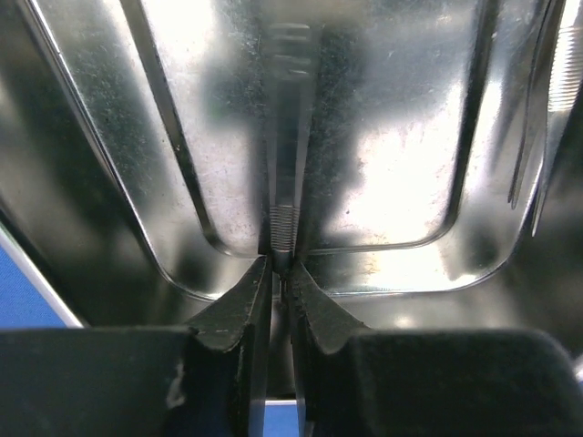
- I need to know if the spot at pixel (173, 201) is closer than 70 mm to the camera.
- No.
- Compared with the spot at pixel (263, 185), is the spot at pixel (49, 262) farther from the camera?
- No.
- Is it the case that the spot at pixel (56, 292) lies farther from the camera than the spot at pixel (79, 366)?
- Yes.
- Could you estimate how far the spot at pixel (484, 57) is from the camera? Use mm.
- Around 94 mm.
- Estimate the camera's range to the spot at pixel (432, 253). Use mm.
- Around 138 mm.
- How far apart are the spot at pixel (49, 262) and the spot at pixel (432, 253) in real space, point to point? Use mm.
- Around 128 mm.
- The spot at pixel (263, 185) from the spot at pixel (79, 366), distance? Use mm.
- Around 95 mm.
